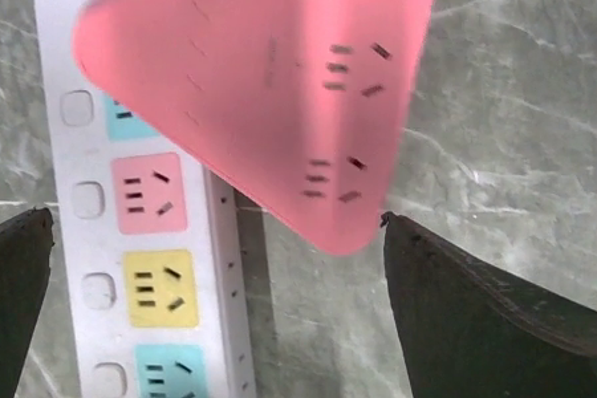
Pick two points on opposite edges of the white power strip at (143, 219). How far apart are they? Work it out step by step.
Real size ≈ 8.1 cm
Endpoints: (62, 229), (233, 209)
Size in the image = √((233 − 62)² + (229 − 209)²) = 172 px
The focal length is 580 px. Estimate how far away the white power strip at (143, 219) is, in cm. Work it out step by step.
Depth = focal length × real size ÷ size in the image = 580 × 8.1 ÷ 172 = 27.3 cm
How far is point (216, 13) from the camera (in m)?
0.179
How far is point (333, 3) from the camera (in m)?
0.184
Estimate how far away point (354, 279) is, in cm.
25.3
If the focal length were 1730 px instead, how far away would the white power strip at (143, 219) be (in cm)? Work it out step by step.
Depth = focal length × real size ÷ size in the image = 1730 × 8.1 ÷ 172 = 81.5 cm
